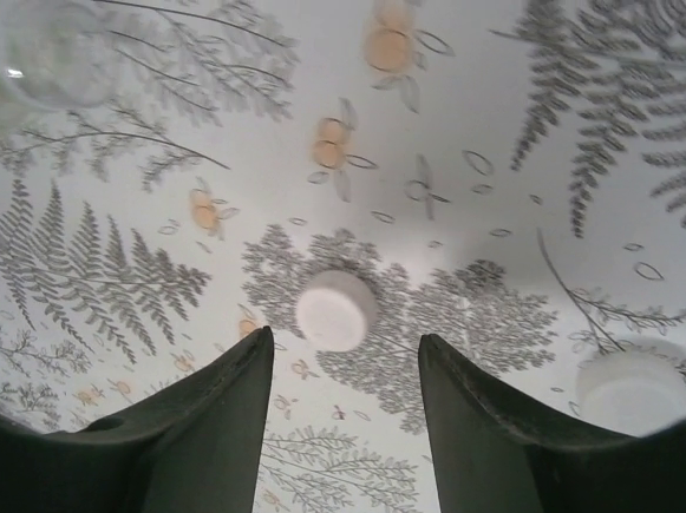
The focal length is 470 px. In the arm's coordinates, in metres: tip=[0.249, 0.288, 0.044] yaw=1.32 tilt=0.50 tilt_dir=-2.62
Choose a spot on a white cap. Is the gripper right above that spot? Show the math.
White cap: pixel (337, 309)
Going straight down, the gripper lands at: (375, 295)
Gap right in the image ≈ -0.015 m
Gap up in the image ≈ -0.008 m
Image right, in the arm's axes = (cos(yaw), sin(yaw)) = (cos(1.32), sin(1.32)) = (0.248, 0.969)
Image up, in the arm's axes = (-sin(yaw), cos(yaw)) = (-0.969, 0.248)
Move = gap right × image right + gap up × image up = -0.015 × (0.248, 0.969) + (-0.008) × (-0.969, 0.248) = (0.004, -0.017) m
Goal = tip + move = (0.249, 0.288) + (0.004, -0.017) = (0.253, 0.271) m
Length of the move = √(0.004² + (-0.017)²) = 0.017 m
Lined up (within 0.02 m)? 0.017 < 0.02, so yes
